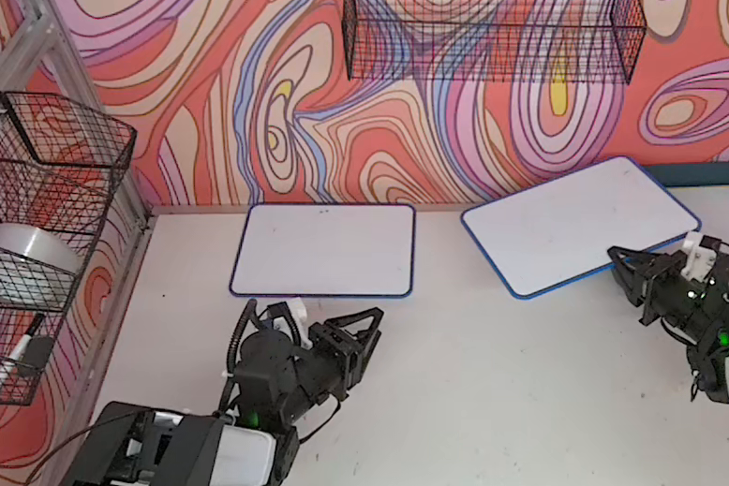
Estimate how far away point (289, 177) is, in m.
1.22
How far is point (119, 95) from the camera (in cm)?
107.1
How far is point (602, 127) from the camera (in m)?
1.15
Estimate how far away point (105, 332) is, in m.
1.11
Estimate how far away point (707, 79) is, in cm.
108.1
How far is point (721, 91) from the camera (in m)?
1.10
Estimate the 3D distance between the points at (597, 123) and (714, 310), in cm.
45.6
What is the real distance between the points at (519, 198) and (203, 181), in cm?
56.3
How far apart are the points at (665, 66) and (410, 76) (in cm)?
39.6
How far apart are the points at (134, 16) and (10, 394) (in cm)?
56.4
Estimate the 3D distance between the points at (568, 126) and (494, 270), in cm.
33.2
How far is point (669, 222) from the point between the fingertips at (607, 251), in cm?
13.5
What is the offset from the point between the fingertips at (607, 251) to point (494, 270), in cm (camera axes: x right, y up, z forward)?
-15.7, -2.6, 1.1
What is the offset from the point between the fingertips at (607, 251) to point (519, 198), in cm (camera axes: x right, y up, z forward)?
-10.9, 8.7, 11.2
